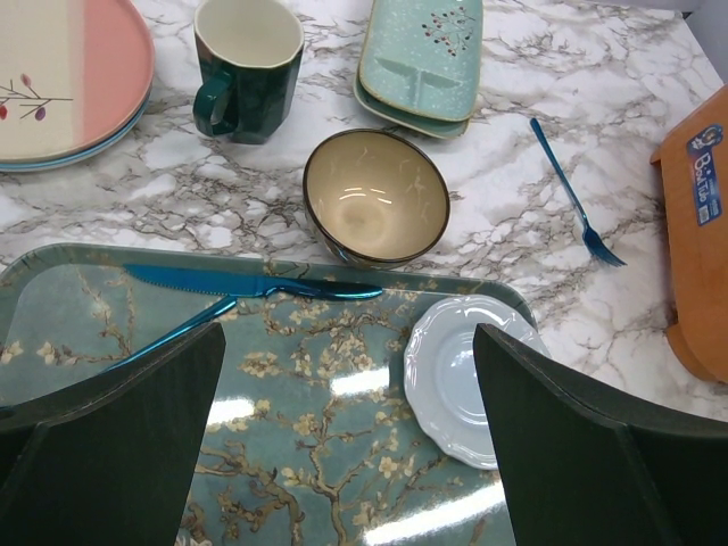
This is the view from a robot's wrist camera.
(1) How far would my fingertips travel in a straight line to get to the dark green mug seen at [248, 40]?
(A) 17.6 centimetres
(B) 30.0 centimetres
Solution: B
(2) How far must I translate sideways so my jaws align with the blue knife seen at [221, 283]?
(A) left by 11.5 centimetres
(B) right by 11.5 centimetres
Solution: A
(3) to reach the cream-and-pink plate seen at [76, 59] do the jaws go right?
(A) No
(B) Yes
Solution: A
